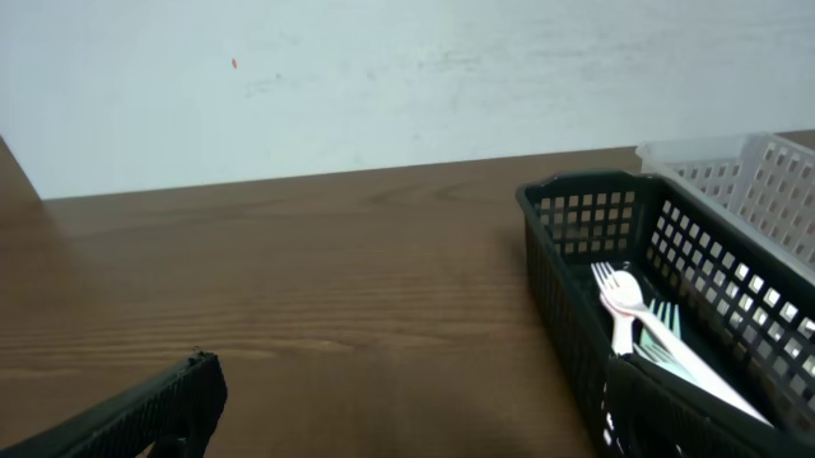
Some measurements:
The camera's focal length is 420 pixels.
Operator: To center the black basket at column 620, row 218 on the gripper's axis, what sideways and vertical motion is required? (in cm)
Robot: right: 18.2 cm, down: 7.6 cm
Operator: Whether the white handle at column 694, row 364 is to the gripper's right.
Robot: yes
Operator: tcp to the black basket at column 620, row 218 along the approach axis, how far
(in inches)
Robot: 10.0 in
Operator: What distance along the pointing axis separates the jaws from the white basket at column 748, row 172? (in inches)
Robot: 12.0 in
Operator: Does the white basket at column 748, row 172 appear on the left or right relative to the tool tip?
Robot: right
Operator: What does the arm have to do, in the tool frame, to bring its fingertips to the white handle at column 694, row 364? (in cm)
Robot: right: 18.8 cm, down: 12.7 cm, forward: 13.3 cm
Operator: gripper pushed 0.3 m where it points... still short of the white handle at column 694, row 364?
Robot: no
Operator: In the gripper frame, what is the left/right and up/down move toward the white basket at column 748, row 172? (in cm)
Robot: right: 32.2 cm, down: 5.0 cm
